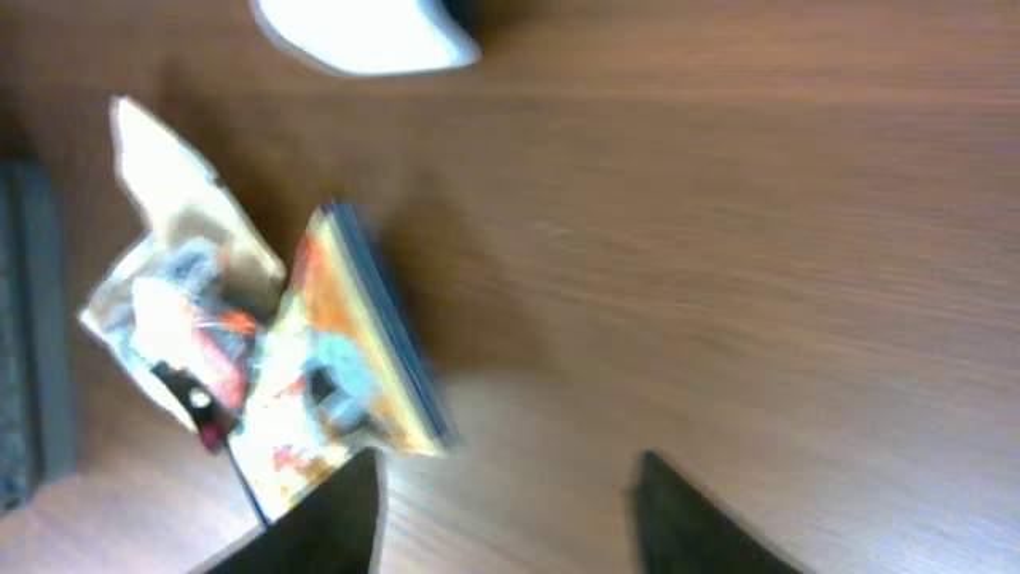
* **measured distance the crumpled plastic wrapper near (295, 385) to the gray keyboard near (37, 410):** 40.7 cm
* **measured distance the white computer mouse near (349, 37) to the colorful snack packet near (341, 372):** 15.5 cm
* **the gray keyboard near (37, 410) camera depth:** 48.7 cm
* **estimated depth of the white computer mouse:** 23.5 cm
